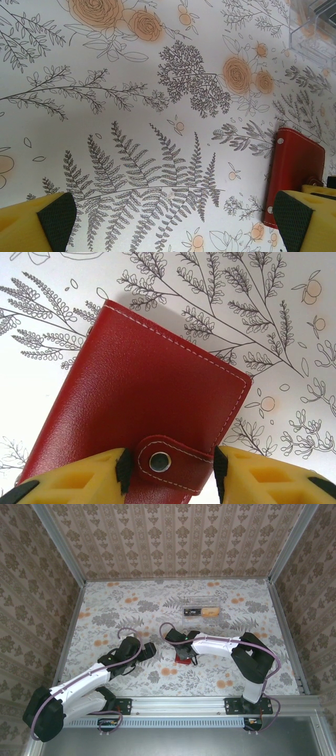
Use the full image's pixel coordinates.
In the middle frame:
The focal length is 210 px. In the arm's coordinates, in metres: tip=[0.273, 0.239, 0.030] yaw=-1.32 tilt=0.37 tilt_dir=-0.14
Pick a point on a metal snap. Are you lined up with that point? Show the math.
Metal snap: at (160, 462)
Spot straight below the gripper: (172, 455)
Gap right in the picture: about -0.005 m
Gap up in the picture: about -0.001 m
Picture right, in the arm's axes = (cos(yaw), sin(yaw)) = (cos(-1.32), sin(-1.32)) = (0.248, -0.969)
Picture up, in the arm's axes = (-sin(yaw), cos(yaw)) = (0.969, 0.248)
Move = gap right * picture right + gap up * picture up = -0.005 * (0.248, -0.969) + (-0.001) * (0.969, 0.248) = (-0.002, 0.005) m
Goal = tip + move = (0.273, 0.239) + (-0.002, 0.005) = (0.271, 0.244) m
Distance to move = sqrt((-0.002)^2 + 0.005^2) = 0.005 m
Lined up (within 0.02 m)? 0.005 < 0.02, so yes
